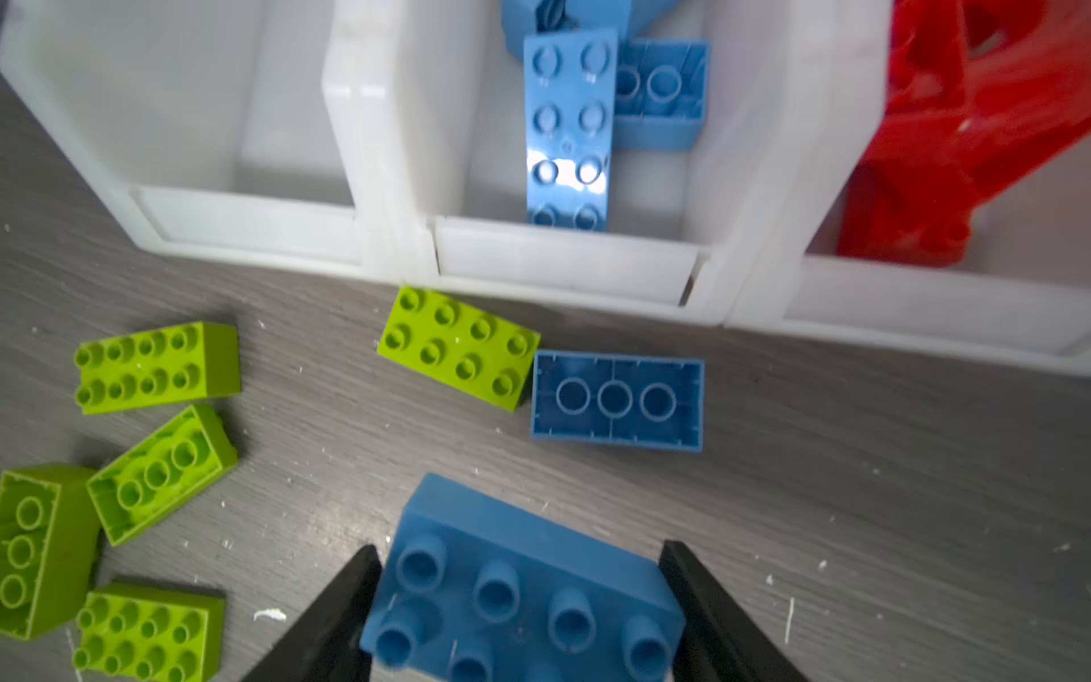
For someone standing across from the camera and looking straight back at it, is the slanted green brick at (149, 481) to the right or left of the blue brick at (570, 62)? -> right
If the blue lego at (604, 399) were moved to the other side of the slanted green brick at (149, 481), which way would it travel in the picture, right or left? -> left
